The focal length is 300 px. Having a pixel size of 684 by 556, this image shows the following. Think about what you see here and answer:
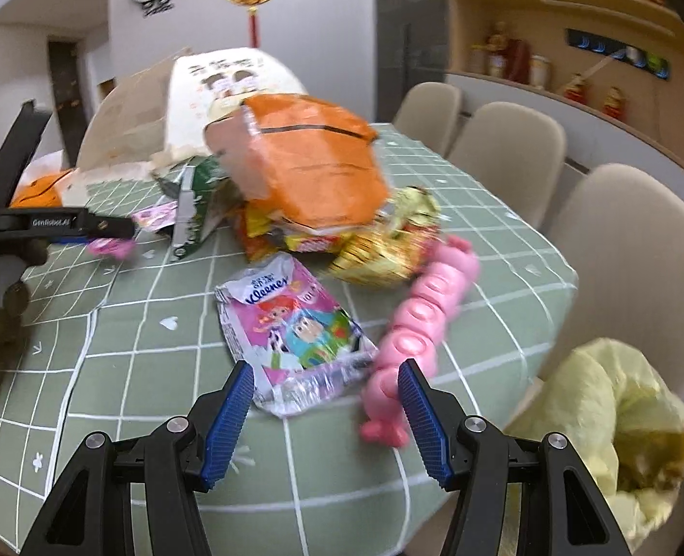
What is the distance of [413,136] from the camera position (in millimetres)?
1270

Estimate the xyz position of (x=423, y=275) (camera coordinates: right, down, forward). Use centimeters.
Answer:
(5.2, -0.2, 18.7)

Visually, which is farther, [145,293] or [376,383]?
[145,293]

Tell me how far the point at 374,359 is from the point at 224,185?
0.180 m

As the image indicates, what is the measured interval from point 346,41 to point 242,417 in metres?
2.252

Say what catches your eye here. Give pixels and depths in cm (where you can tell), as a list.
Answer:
- orange bag (306, 165): 18.9 cm
- yellow plastic bag (615, 421)
- green-white carton (195, 209): 21.0 cm
- Kleenex tissue packet (291, 334): 16.5 cm
- large cardboard box (170, 107): 40.4 cm
- pink plastic tray strip (417, 334): 15.0 cm

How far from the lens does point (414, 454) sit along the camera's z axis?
122 mm

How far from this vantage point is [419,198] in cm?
22.7

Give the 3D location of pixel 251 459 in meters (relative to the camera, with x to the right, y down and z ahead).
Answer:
(-0.042, 0.086, 0.118)

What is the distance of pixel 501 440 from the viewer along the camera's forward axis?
0.066m

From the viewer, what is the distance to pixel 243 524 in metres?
0.093

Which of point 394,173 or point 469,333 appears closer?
point 469,333

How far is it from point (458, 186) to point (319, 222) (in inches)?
10.24

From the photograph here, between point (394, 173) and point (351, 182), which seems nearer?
point (351, 182)

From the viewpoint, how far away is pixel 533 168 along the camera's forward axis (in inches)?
27.39

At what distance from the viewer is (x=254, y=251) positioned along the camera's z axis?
0.221 m

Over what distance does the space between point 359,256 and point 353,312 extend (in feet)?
0.128

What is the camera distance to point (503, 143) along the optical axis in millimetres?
777
